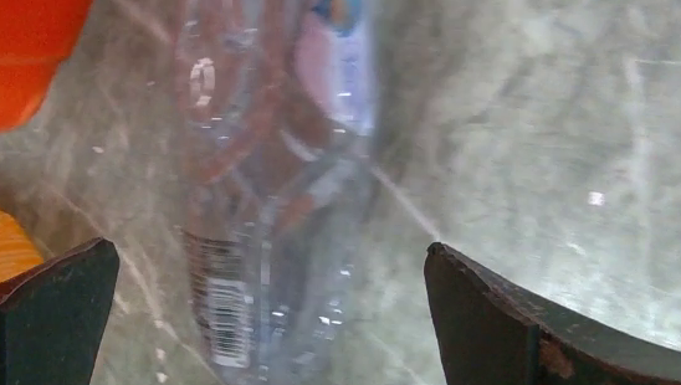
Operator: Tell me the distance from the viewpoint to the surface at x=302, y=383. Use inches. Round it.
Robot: About 8 in from the camera.
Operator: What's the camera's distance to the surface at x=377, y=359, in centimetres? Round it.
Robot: It's roughly 21 cm from the lens.
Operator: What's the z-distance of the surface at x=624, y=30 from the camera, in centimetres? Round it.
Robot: Its depth is about 18 cm.
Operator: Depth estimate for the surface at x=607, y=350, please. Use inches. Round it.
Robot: Roughly 3 in from the viewpoint.
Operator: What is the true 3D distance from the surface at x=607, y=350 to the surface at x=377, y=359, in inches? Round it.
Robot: Roughly 5 in in a straight line.
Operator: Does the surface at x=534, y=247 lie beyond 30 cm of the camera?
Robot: No
